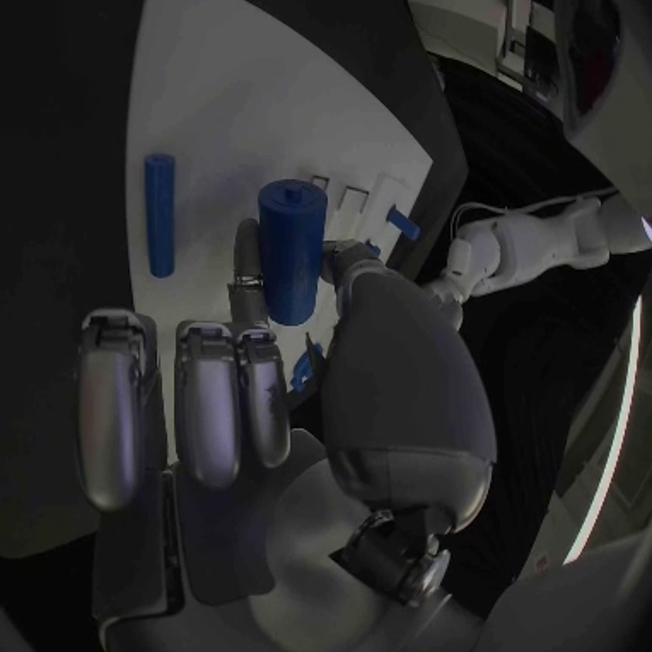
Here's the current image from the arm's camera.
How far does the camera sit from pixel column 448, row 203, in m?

Pixel column 448, row 203 sits about 0.548 m away.

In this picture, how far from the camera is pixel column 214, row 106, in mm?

That's 83 mm.

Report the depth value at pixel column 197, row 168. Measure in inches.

Its depth is about 3.7 in.

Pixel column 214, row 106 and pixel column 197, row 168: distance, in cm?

2.7 cm

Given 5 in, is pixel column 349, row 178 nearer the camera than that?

no

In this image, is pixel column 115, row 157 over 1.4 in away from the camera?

yes

